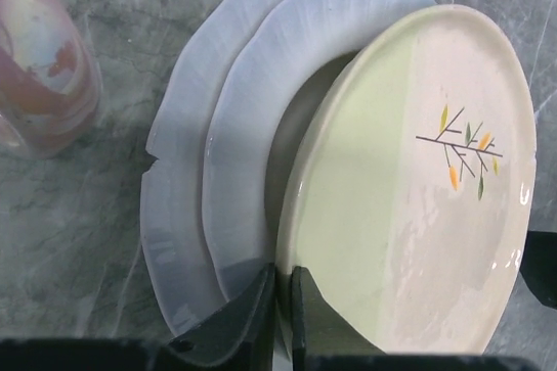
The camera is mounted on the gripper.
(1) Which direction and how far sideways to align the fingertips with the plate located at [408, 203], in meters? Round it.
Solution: 0.05 meters right
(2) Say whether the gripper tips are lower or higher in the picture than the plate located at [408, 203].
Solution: lower
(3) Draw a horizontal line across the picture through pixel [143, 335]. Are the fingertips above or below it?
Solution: above
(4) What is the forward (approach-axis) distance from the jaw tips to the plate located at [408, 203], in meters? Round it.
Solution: 0.05 meters
